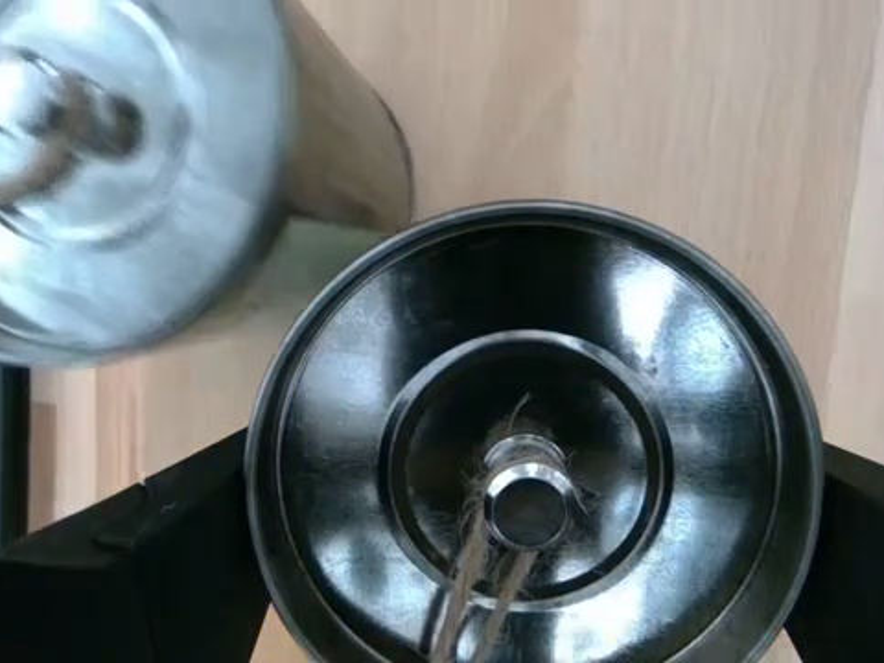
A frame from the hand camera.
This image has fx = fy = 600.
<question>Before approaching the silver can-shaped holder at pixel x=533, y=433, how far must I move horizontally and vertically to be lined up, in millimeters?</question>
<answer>0 mm right / 13 mm up</answer>
